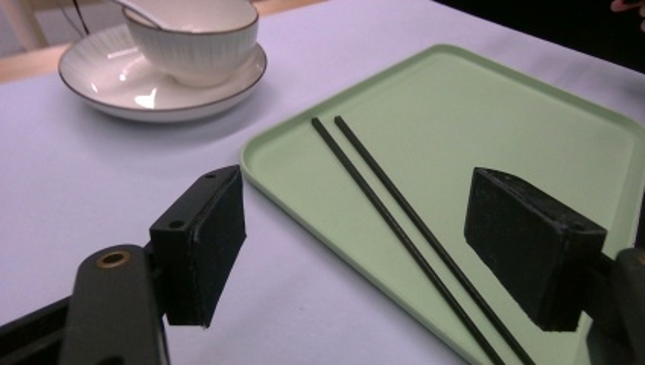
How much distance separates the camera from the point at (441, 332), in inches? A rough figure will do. About 7 in from the camera.
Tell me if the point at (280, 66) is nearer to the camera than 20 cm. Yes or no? no
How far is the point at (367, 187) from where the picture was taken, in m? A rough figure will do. Around 0.26 m.
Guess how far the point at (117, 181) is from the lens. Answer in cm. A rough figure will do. 24 cm or so.
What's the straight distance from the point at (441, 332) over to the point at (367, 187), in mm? roughly 113 mm
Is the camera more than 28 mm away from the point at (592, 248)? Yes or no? yes
